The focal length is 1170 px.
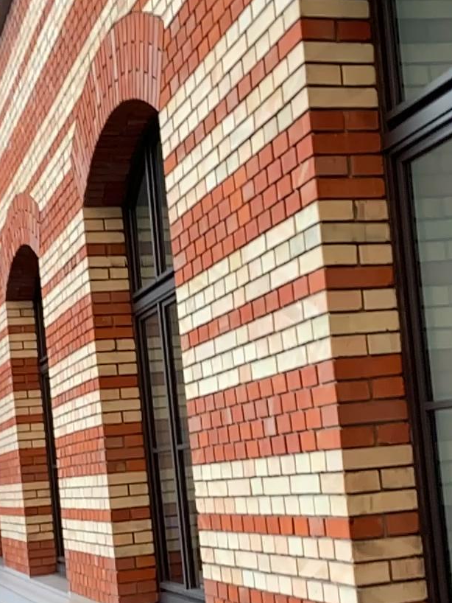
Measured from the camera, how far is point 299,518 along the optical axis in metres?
3.86

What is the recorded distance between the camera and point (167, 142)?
501 centimetres

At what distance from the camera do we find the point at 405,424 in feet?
12.1

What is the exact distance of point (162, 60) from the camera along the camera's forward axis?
4.93 metres

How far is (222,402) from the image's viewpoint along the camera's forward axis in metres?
4.55

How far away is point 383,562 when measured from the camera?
11.6 ft

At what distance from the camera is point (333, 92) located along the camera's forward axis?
3.77m

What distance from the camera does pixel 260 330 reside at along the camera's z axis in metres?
4.18

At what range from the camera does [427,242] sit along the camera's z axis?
152 inches
